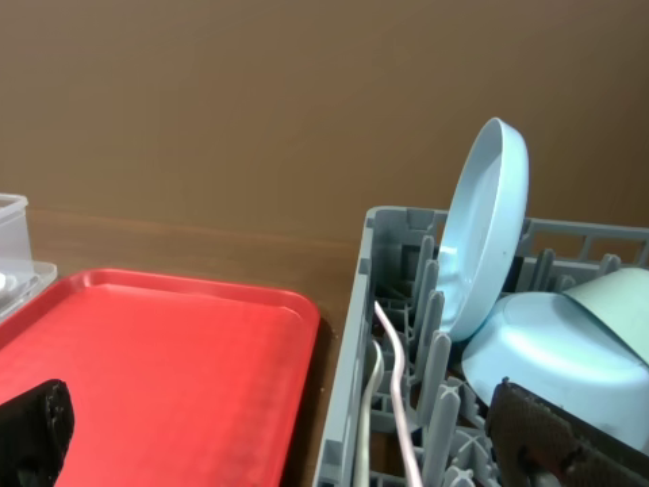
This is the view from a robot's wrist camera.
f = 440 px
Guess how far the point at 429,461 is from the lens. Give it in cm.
26.6 cm.
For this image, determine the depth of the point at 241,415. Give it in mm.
332 mm.
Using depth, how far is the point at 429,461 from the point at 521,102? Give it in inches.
17.2 in.
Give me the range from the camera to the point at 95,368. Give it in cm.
36.5 cm.
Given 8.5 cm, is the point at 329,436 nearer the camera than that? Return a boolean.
False
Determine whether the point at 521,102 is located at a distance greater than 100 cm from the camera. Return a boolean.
False
